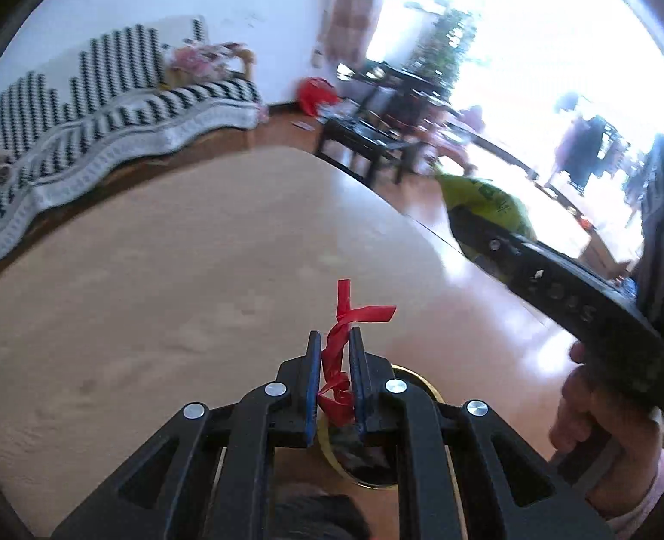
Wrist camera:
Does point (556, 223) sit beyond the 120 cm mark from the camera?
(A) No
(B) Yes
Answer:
(B)
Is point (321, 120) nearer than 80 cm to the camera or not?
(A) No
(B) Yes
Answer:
(A)
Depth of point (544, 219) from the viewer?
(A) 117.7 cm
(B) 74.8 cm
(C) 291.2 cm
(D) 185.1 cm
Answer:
(D)
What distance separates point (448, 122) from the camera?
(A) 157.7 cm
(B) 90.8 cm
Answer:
(A)
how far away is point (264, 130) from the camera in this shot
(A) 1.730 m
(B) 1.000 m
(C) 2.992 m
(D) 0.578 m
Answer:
(A)
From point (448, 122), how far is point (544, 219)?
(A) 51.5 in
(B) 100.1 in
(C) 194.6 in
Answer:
(A)
